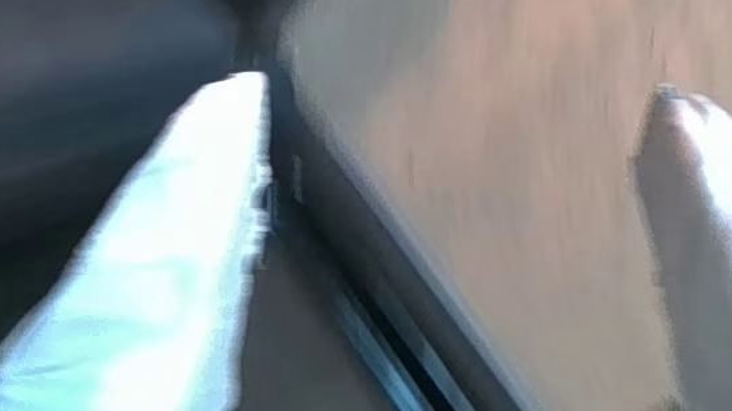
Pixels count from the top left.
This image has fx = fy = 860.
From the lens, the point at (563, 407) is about 400 mm away.
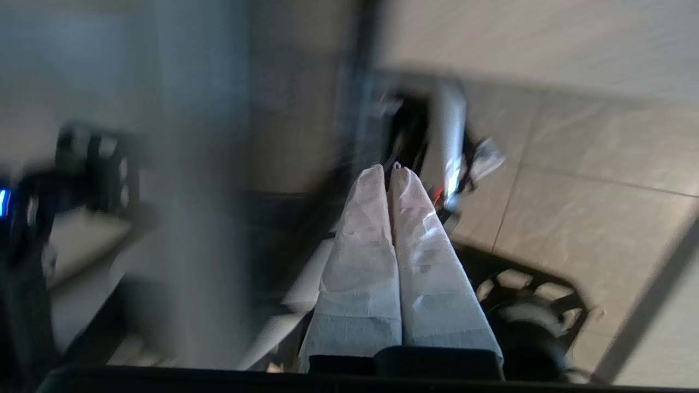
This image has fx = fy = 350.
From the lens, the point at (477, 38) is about 306 mm away.
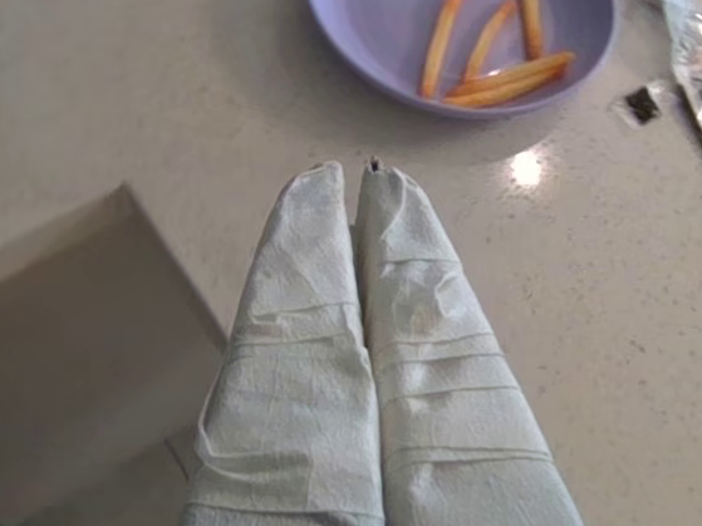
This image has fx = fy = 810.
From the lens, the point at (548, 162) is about 490 mm away.
